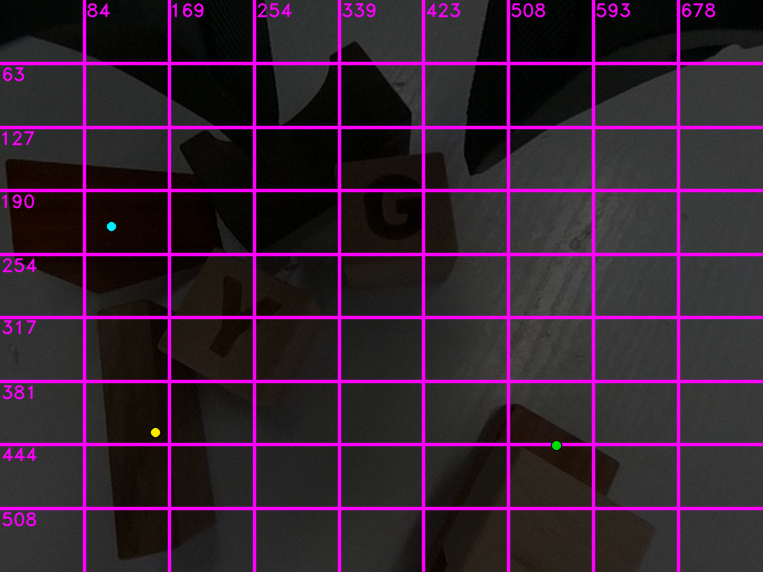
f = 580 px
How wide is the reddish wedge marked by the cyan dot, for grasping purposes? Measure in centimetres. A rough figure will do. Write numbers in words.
four centimetres
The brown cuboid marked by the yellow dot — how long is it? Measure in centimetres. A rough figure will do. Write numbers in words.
six centimetres
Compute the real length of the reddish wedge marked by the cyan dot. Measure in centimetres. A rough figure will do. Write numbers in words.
six centimetres
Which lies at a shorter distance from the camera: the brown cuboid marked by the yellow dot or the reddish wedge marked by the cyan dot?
the brown cuboid
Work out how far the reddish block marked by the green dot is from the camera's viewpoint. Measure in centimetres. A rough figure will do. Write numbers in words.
fifteen centimetres
